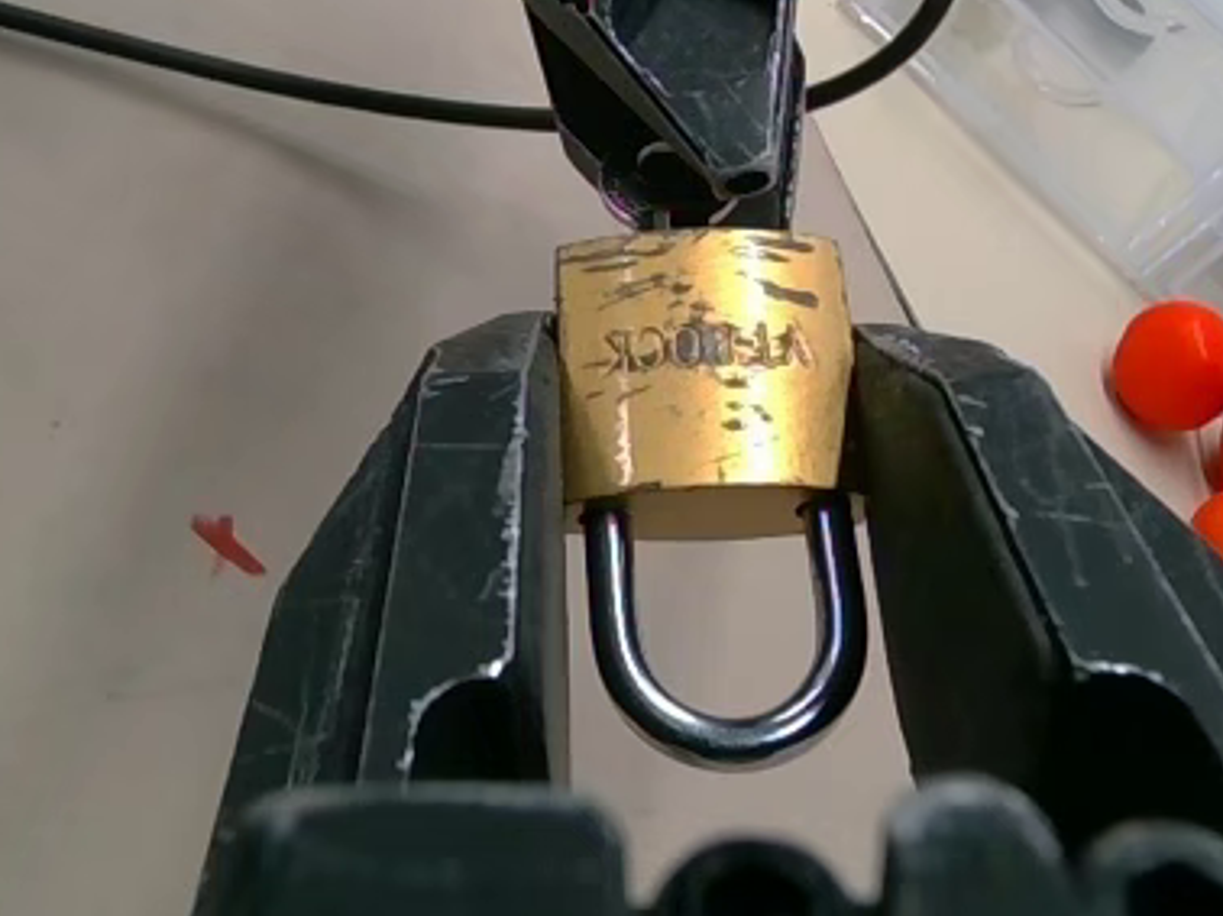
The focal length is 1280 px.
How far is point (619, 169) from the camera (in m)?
0.128
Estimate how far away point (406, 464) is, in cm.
8.0
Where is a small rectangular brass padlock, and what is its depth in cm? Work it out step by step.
Location: (706, 338)
Edges: (703, 231), (703, 535)
Apparent size = 535 - 231 = 304 px
Actual size: about 2.4 cm
Distance = focal length * actual size / apparent size = 1280 * 2.4 / 304 = 10.1 cm
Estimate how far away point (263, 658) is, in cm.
6.7
